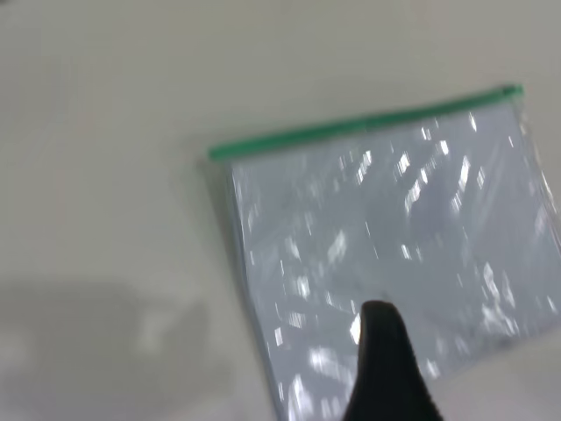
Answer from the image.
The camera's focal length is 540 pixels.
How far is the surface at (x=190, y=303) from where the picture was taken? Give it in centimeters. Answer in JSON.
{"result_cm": 36.5}
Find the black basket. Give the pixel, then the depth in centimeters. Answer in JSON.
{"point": null, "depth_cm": null}
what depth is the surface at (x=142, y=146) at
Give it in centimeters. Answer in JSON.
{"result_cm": 36.9}
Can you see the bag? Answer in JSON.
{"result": true}
